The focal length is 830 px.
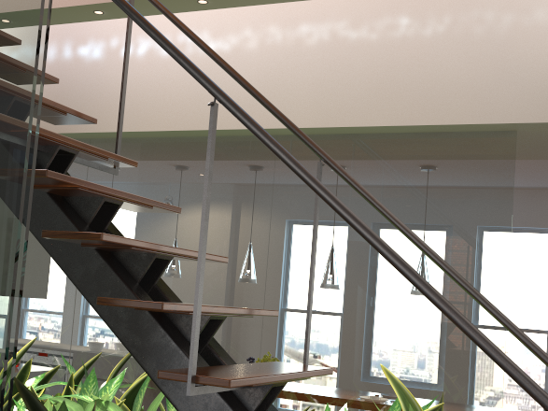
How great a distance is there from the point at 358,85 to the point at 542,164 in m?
2.51

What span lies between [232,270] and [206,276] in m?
0.16

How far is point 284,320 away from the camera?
4.26 meters

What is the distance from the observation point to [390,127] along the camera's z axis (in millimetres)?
4078

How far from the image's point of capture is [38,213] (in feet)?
8.26

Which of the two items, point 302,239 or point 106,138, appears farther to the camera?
point 106,138

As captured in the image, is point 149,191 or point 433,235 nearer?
point 433,235

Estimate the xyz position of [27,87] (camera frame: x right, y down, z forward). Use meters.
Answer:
(-0.59, -0.28, 1.96)

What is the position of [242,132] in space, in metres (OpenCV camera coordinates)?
(-0.17, -0.39, 4.42)

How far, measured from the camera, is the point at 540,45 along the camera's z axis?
151 inches

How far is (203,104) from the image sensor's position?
175 inches

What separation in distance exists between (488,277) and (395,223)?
146 centimetres

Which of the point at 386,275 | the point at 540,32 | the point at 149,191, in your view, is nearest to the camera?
the point at 540,32

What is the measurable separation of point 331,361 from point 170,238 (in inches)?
44.8

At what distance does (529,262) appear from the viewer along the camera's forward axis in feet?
27.6

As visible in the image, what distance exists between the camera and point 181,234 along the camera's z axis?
4.56 m

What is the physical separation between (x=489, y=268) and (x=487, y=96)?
2.59 ft

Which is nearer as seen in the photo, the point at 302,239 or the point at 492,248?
the point at 492,248

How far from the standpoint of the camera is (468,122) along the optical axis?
3.91 metres

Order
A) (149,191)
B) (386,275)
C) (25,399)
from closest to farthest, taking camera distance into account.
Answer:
(25,399) → (386,275) → (149,191)

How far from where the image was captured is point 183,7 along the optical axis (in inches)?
152

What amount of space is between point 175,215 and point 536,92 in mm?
1957

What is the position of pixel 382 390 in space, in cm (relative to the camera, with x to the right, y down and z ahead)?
(52, 89, 403)
